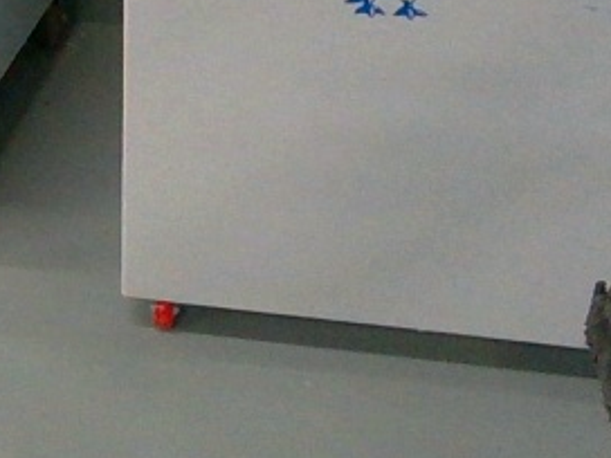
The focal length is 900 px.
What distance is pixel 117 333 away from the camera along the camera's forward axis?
80.1cm

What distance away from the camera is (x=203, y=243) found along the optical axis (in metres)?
0.734

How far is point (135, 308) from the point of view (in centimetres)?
82.3

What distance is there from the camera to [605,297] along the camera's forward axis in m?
0.112

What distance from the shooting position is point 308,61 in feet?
2.024

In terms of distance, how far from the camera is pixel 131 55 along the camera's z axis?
2.021 feet

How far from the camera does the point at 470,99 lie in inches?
24.80

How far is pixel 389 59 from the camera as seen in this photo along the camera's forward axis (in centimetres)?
61.4
